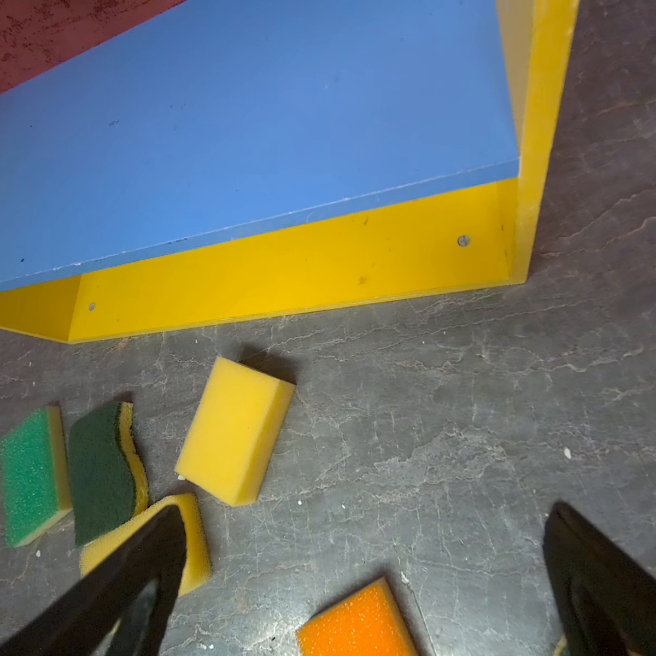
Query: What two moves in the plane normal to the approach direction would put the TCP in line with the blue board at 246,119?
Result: 7.0 centimetres left; 9.0 centimetres up.
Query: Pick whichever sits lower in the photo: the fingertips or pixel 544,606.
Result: Pixel 544,606.
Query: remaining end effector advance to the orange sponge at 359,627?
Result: 7.2 centimetres.
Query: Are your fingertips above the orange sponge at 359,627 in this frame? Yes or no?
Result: Yes.
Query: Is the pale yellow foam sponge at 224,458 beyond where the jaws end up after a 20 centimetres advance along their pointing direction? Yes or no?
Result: No.
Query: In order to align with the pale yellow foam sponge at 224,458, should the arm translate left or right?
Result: Left.
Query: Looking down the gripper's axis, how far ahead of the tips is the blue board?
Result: 19.0 centimetres.
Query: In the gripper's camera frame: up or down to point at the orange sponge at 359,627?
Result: Down.
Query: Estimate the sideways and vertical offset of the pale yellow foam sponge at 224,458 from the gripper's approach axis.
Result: 11.0 centimetres left; 13.9 centimetres down.
